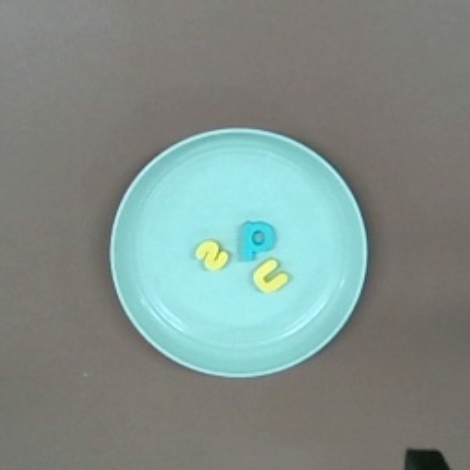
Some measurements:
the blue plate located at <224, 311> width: 0.197 meters
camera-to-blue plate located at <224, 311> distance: 0.583 meters
